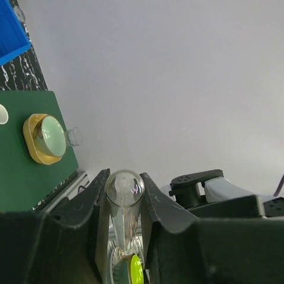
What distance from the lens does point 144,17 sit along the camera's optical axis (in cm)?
78.2

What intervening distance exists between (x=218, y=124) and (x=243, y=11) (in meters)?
0.363

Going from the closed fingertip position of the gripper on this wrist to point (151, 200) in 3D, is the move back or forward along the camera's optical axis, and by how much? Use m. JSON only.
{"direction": "back", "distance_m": 0.055}

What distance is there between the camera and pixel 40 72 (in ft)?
2.557

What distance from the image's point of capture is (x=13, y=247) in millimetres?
30

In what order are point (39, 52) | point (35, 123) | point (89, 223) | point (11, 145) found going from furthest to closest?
point (39, 52)
point (35, 123)
point (11, 145)
point (89, 223)

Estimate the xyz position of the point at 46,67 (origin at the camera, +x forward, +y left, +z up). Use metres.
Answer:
(0.832, 0.353, 0.275)

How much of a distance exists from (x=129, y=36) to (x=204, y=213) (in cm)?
71.1

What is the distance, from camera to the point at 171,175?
2.902ft

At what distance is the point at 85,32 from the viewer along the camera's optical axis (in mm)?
810

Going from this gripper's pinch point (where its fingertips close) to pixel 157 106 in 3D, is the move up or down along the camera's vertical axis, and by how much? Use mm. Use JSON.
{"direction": "up", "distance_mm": 148}

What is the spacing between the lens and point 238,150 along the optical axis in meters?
0.841

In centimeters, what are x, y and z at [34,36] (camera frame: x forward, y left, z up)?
(82.5, 39.5, 38.9)

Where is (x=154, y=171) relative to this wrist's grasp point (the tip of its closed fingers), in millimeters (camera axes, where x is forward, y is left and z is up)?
(743, -58, -94)

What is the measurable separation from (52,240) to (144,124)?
2.709 feet

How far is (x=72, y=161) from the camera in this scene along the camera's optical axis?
2.763ft

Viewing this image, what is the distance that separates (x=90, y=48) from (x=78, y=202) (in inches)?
32.77

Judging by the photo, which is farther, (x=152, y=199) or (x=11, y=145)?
(x=11, y=145)

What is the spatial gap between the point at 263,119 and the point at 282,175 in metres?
0.221

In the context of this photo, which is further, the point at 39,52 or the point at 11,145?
the point at 39,52

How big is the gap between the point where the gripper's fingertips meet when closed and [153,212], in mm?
70

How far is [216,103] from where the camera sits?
32.05 inches

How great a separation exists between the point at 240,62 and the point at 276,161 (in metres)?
0.366

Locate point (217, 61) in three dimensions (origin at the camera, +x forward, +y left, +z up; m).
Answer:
(0.784, -0.251, 0.270)

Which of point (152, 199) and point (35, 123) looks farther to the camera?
point (35, 123)

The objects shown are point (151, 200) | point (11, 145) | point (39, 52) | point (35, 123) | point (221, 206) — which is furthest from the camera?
point (39, 52)

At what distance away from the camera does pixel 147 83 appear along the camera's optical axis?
82.6cm
